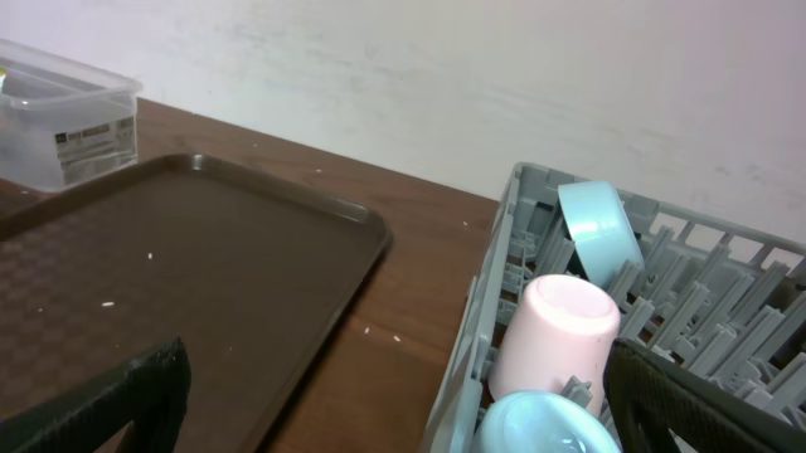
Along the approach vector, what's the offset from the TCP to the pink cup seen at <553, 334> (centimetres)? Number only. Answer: 11.6
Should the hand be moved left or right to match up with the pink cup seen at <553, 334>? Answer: right
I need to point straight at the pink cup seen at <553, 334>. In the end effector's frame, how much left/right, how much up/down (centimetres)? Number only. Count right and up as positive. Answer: [8.8, -8.3]
